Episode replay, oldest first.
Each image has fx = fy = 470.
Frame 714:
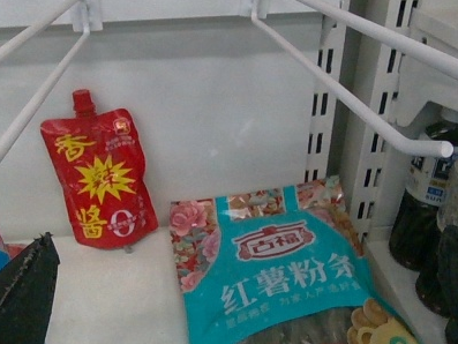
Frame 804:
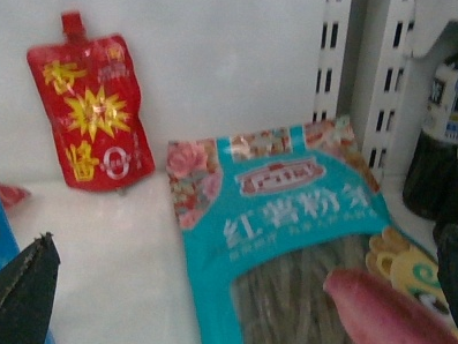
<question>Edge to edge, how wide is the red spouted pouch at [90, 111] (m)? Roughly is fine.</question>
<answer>Approximately 0.09 meters</answer>
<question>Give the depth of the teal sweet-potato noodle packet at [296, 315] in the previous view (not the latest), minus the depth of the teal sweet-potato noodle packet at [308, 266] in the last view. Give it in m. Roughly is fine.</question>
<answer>0.05 meters</answer>
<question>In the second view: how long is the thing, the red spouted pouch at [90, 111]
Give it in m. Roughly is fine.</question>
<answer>Approximately 0.17 meters</answer>
